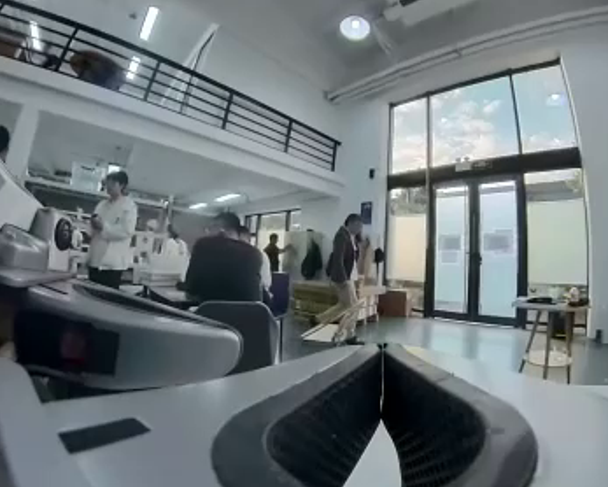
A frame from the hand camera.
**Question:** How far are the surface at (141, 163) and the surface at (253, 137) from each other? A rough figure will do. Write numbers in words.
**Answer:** One hundred ninety-five centimetres.

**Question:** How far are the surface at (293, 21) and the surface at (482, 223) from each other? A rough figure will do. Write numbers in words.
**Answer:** Five hundred fifteen centimetres.

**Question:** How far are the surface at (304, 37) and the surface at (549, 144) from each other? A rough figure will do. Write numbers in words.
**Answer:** Four hundred ninety-eight centimetres.

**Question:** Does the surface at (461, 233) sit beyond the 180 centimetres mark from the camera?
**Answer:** Yes.

